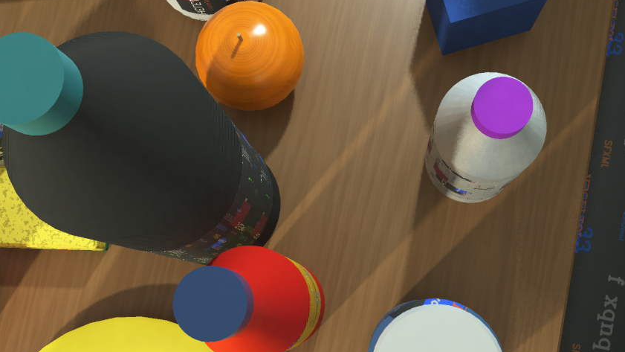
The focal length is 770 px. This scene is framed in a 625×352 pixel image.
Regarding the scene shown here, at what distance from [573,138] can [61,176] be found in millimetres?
374

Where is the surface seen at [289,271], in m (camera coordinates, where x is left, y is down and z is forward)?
(0.012, 0.048, 0.392)

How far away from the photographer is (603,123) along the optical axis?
1.166m

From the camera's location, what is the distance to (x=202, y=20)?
56.6cm

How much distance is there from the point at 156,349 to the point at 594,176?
0.830 m

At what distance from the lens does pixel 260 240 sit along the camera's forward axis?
51.8cm

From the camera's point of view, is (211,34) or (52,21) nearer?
(211,34)

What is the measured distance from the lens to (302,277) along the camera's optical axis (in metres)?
0.412

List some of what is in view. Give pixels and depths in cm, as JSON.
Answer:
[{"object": "bottle", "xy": [484, 136], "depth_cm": 41.1}]

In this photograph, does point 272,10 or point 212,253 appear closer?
point 212,253

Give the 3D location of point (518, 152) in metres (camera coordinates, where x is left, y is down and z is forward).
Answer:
(-0.112, -0.013, 0.421)

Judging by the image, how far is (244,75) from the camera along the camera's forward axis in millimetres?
498

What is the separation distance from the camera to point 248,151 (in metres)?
0.423

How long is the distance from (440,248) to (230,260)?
0.198 meters

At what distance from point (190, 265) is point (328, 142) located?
130 mm

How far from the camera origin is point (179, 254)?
1.361 feet

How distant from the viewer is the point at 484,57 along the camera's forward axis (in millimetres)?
551

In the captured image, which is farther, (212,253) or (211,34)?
(211,34)
